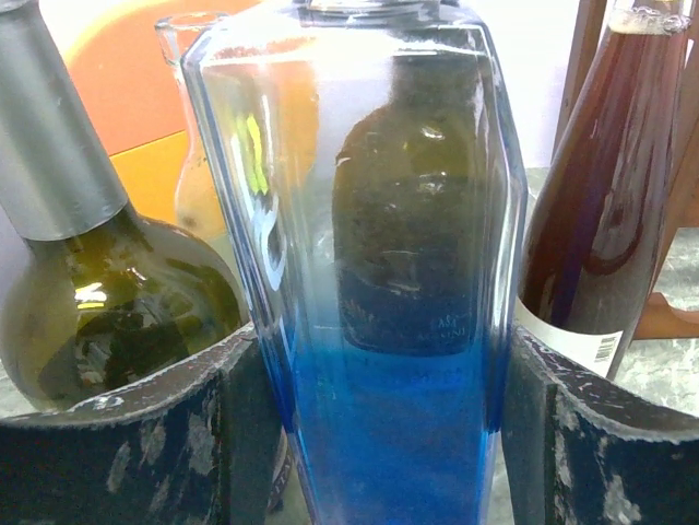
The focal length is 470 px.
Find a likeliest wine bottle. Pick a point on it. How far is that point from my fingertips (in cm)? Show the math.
Where the fingertips would meet: at (394, 321), depth ≈ 14.9 cm
Likeliest wine bottle: at (593, 241), depth ≈ 23.2 cm
Forward = object depth - fingertip depth = 23.2 - 14.9 = 8.3 cm
Right of the fingertips ≈ 9.5 cm
Down from the fingertips ≈ -2.9 cm
Straight-line distance = √(forward² + right² + down²) = √(8.3² + 9.5² + (-2.9)²) = 12.9 cm
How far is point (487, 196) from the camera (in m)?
0.094
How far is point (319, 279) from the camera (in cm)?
9.8
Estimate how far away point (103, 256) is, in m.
0.137
